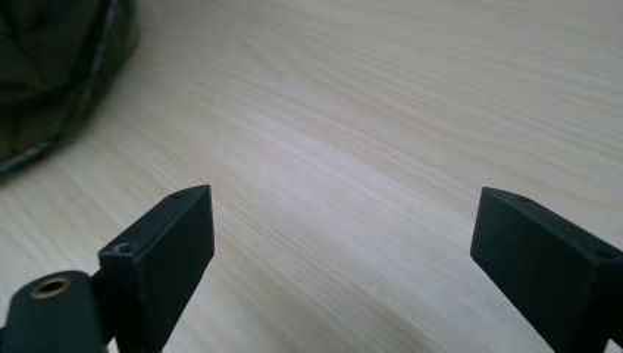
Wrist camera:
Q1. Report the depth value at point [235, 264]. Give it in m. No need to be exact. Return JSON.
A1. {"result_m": 0.14}

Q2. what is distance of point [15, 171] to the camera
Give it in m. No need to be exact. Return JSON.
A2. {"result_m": 0.17}

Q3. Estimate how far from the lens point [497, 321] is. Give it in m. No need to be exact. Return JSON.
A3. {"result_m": 0.12}

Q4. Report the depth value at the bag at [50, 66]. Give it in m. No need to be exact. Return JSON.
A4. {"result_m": 0.17}

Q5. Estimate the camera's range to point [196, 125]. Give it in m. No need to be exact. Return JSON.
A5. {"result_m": 0.19}

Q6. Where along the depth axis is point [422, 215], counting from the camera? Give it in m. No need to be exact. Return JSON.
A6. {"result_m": 0.15}

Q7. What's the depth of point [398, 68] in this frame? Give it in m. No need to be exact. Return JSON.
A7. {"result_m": 0.22}

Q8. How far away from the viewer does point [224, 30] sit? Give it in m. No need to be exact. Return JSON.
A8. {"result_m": 0.26}

